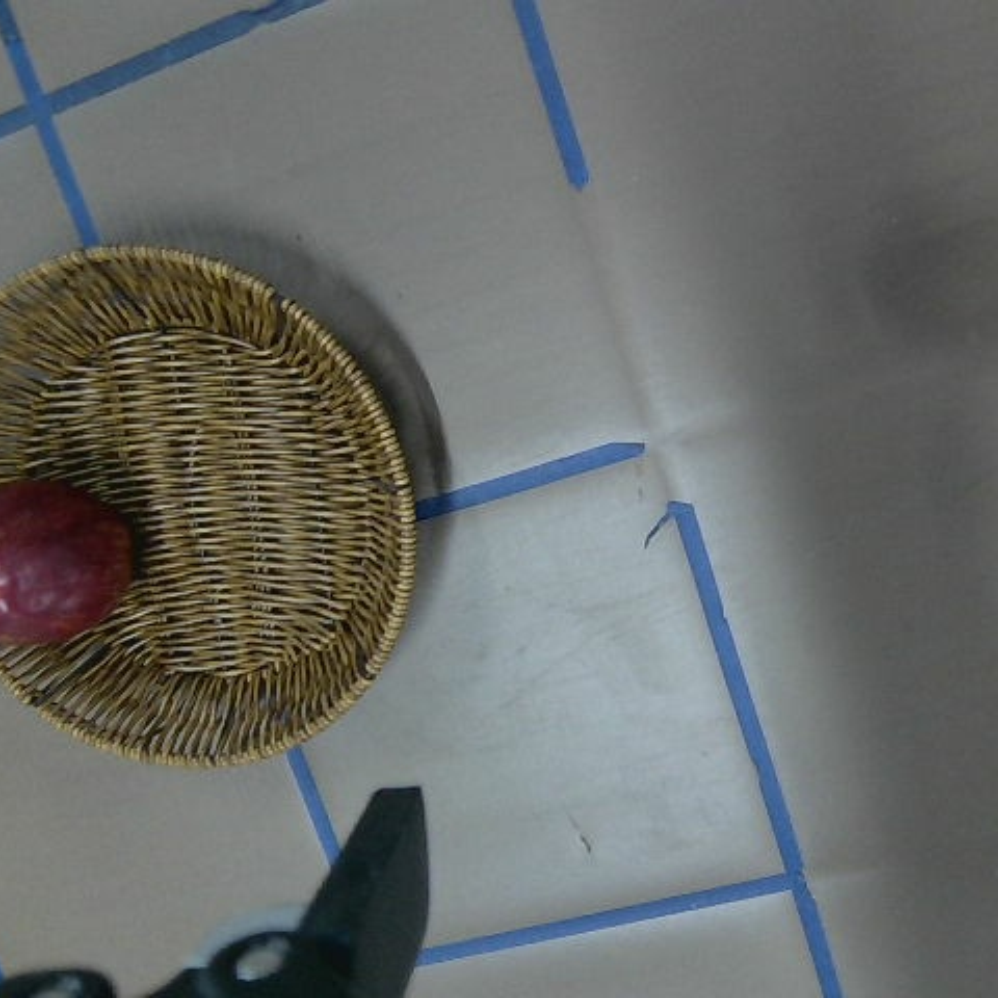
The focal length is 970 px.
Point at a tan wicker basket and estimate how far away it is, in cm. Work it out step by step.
Location: (142, 375)
Opposite edges: (182, 252), (182, 764)
Size in pixels = 764 − 252 = 512 px
True size ≈ 24.9 cm
Distance = focal length × true size / size in pixels = 970 × 24.9 / 512 = 47.2 cm
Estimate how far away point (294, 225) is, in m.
0.45
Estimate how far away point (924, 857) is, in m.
0.49
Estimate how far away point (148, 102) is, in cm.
44.9
